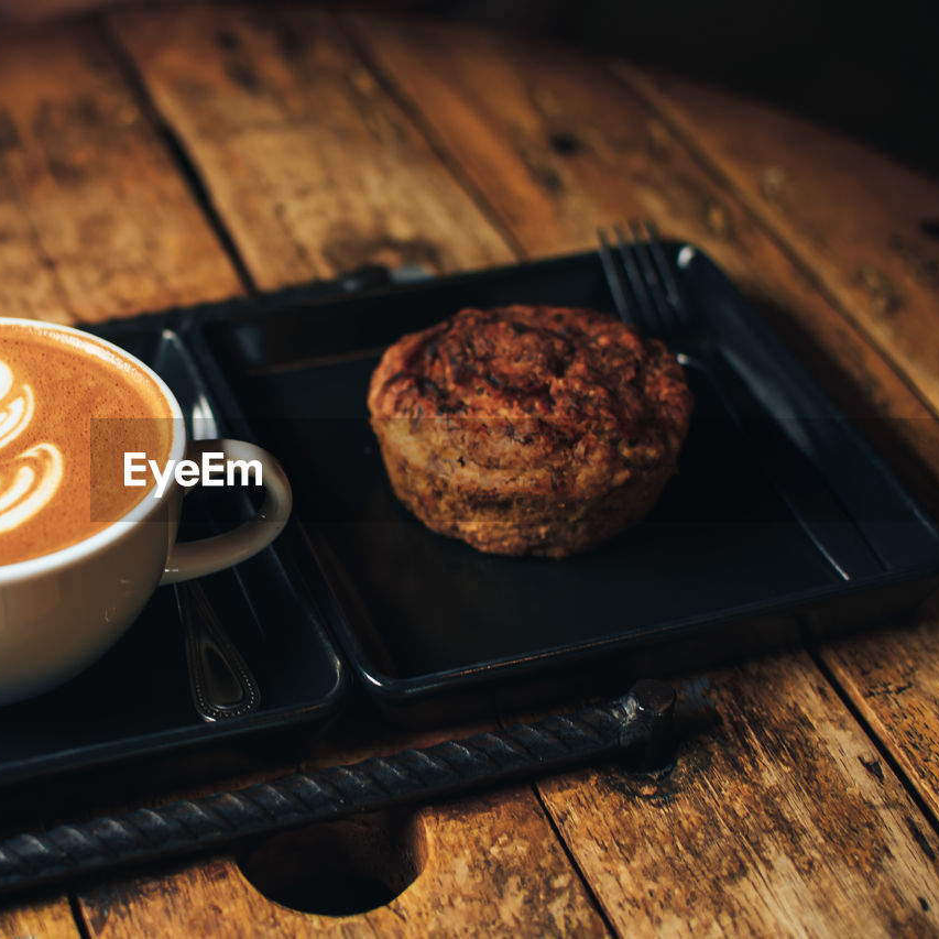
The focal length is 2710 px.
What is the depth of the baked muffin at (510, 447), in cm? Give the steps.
Endpoints: (367, 406), (693, 406)
Actual size ≈ 8.8 cm
Size in the image = 693 − 367 = 326 px
Depth = focal length × actual size ÷ size in the image = 2710 × 8.8 ÷ 326 = 73.2 cm
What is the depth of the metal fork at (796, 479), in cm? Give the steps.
Endpoints: (610, 232), (848, 580)
Actual size ≈ 12.4 cm
Size in the image = √((848 − 610)² + (580 − 232)²) = 422 px
Depth = focal length × actual size ÷ size in the image = 2710 × 12.4 ÷ 422 = 79.6 cm
